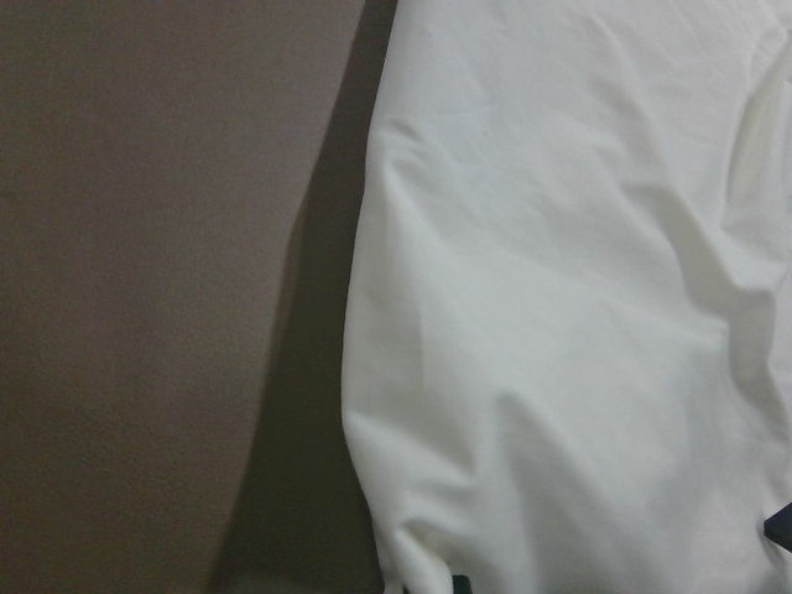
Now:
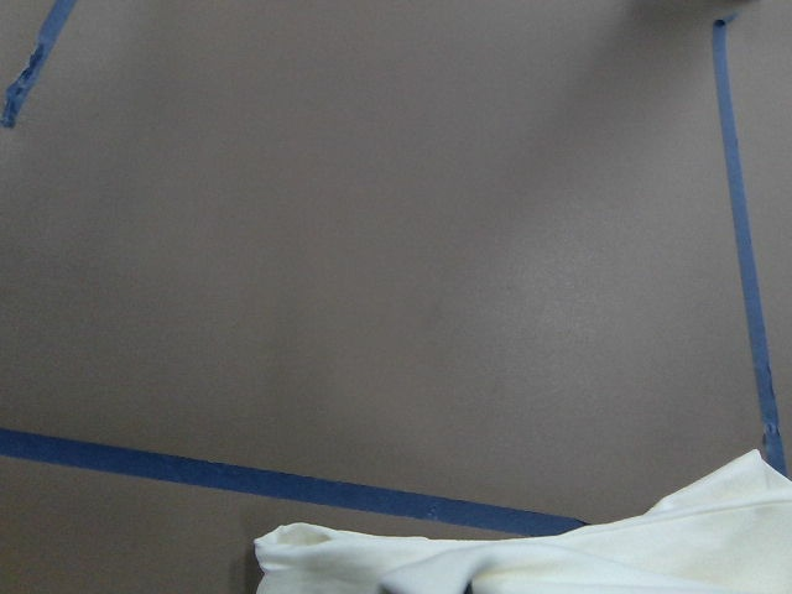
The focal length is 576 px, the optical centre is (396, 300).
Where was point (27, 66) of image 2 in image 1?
out of view
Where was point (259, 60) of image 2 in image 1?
out of view
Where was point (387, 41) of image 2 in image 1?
out of view
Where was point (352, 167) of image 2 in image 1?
out of view
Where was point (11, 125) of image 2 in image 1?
out of view
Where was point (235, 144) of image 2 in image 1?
out of view
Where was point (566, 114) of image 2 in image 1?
out of view
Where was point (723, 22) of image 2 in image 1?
out of view
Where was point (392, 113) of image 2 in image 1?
out of view
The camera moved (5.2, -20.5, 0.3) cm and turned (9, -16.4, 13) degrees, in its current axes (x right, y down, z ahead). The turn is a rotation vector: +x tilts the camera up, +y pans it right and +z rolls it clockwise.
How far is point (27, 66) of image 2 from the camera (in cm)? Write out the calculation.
Match in image 1: out of view, so can't triangulate
Estimated depth: about 29.5 cm
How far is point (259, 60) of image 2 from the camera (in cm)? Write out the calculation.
Match in image 1: out of view, so can't triangulate
Estimated depth: about 32.1 cm
